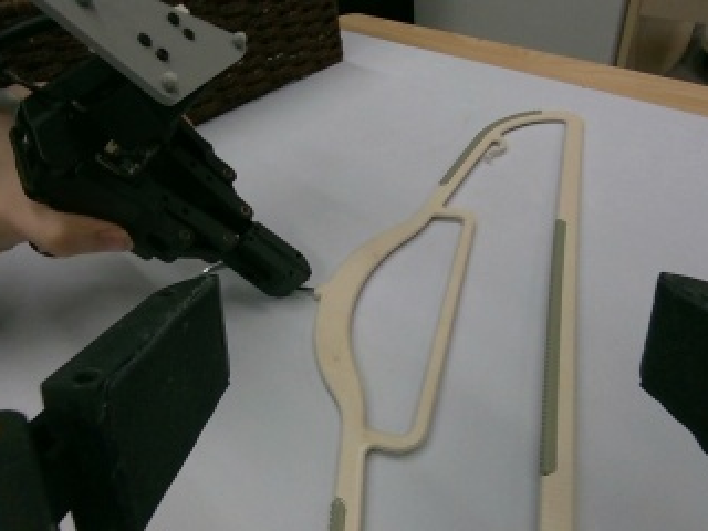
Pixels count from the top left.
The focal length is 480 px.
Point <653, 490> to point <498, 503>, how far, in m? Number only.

0.055

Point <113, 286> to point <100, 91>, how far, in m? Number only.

0.137

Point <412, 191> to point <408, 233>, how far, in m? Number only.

0.045

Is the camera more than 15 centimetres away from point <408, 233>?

Yes.

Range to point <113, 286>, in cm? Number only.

29.5

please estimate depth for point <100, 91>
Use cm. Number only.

19.2

